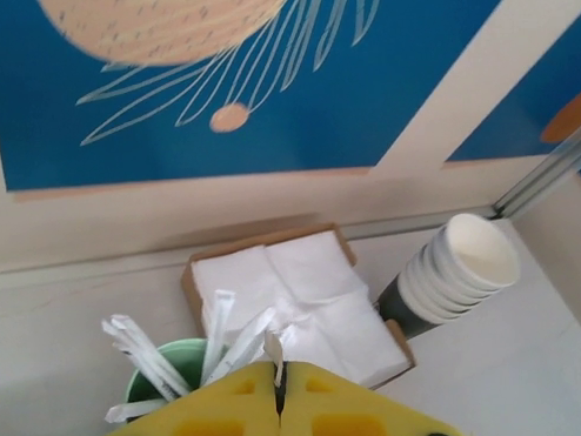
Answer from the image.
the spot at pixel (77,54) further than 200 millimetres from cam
yes

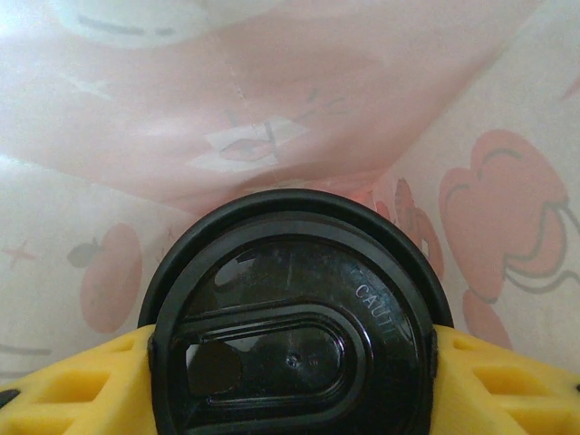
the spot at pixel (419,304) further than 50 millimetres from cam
yes

